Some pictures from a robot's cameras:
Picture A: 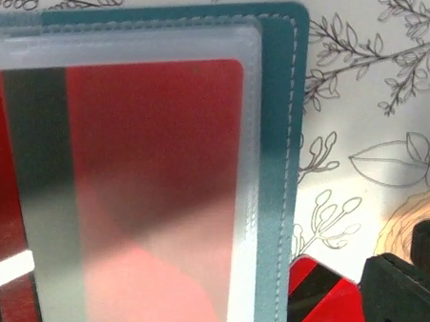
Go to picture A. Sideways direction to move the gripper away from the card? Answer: right
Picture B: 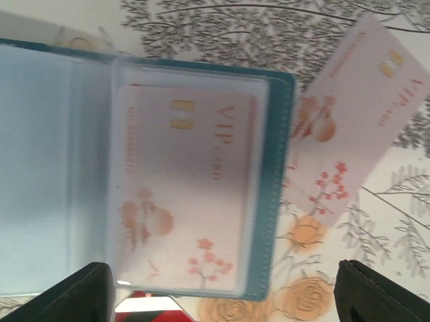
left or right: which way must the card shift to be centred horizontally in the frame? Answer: left
